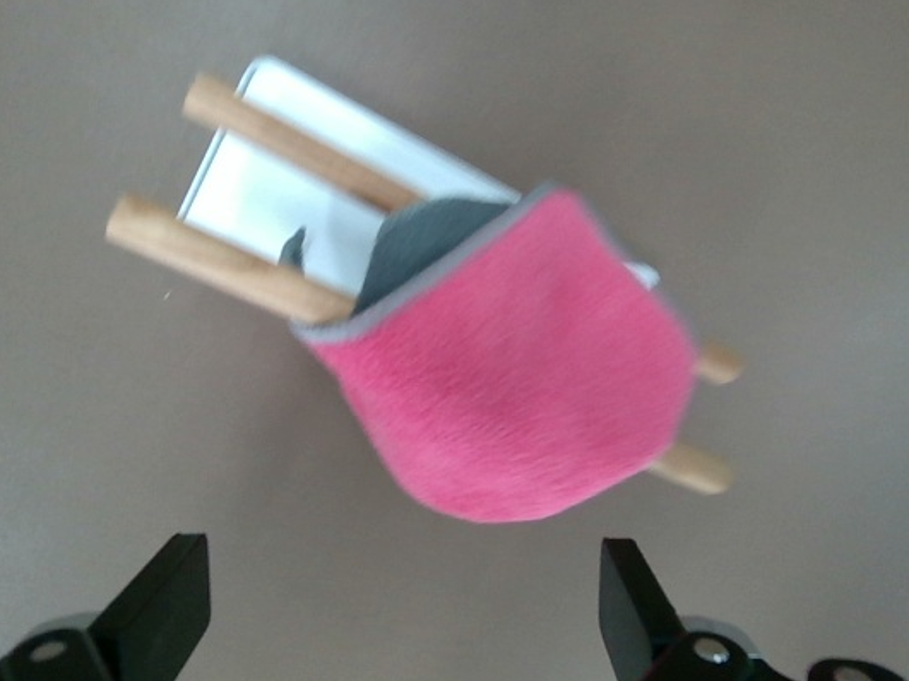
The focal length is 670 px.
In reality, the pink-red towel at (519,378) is 10.3 cm wide.
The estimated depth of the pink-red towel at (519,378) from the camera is 19.4 cm.
